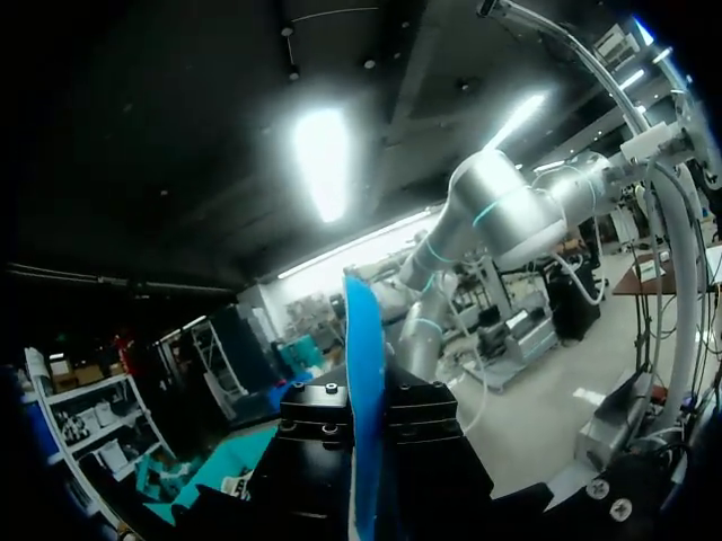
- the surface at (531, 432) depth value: 3.0 feet
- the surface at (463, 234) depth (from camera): 1.3 feet
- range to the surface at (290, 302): 18.0 feet
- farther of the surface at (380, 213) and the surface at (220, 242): The surface at (380, 213)
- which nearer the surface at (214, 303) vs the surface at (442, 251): The surface at (442, 251)
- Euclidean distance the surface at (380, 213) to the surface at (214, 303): 15.5 feet
